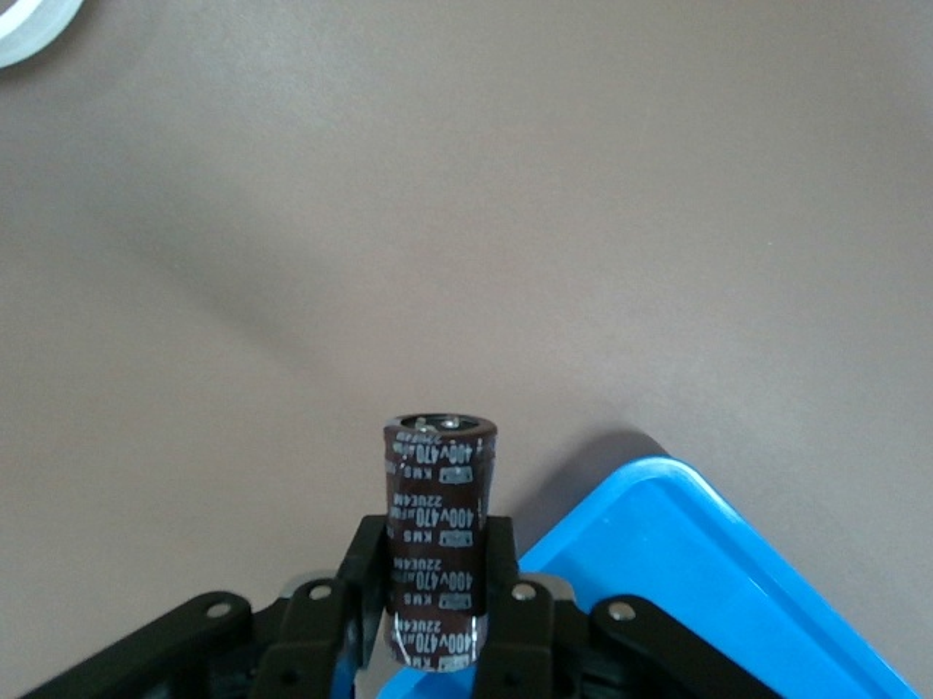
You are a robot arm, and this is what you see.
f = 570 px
Any idea how wide the electrolytic capacitor is, in inches?
1.0
What's the end-to-end length of the electrolytic capacitor, in inches?
2.6
Give me the range from the camera to the electrolytic capacitor. Measure in inches.
5.6
